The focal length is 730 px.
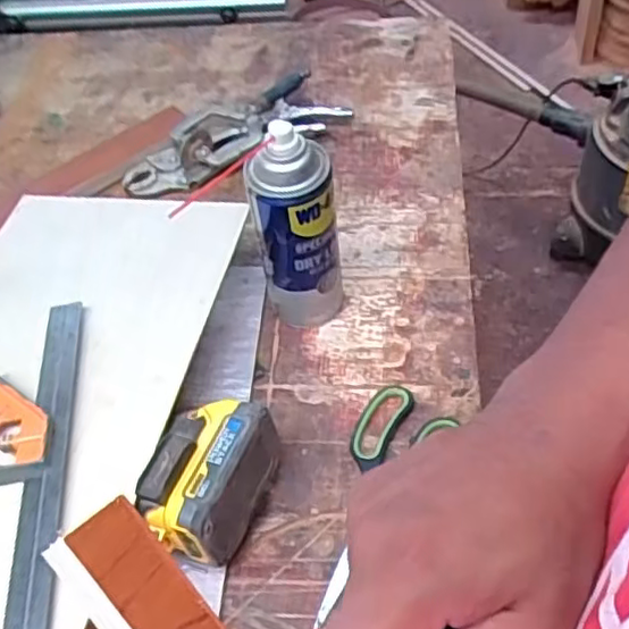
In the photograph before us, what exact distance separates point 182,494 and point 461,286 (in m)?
0.323

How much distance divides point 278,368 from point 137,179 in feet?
0.896

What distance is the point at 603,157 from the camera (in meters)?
1.513

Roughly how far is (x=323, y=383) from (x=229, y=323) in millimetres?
103

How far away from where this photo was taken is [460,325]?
24.75 inches

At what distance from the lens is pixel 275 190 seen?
518 millimetres

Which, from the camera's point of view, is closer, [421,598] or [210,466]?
[421,598]

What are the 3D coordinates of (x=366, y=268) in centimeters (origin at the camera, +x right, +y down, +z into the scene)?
(4.8, -4.2, 67.4)

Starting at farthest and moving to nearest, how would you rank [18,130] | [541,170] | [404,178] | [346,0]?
[541,170]
[346,0]
[18,130]
[404,178]

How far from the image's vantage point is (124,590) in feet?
0.648

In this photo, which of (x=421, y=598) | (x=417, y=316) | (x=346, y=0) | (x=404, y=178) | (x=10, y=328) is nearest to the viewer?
(x=421, y=598)

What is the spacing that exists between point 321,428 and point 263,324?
0.374 feet

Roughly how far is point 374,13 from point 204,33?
0.656 m

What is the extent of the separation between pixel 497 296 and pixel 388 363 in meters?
1.172

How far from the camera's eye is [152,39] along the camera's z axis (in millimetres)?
934

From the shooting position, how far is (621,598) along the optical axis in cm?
21.0

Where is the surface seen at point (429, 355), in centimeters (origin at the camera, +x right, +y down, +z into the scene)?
(9.7, 3.5, 61.1)

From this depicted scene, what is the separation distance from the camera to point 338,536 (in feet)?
1.721

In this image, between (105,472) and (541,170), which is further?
(541,170)

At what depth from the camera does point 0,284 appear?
0.603m

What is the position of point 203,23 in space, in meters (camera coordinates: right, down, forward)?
(-0.144, -0.377, 0.966)

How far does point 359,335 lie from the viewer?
63.2 centimetres

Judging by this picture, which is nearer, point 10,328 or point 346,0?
point 10,328
